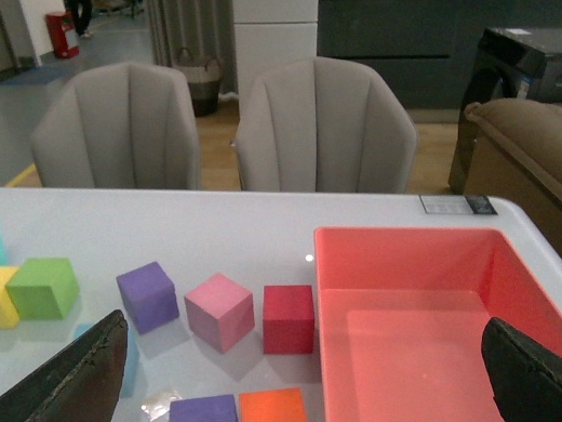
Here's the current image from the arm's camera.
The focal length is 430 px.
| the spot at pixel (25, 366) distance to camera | 51 centimeters |
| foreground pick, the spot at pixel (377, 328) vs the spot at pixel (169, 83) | The spot at pixel (377, 328) |
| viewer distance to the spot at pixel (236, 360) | 52 centimeters |
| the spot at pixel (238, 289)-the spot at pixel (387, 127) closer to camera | The spot at pixel (238, 289) |
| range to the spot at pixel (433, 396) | 47 centimeters |
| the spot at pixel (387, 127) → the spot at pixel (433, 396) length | 70 centimeters |
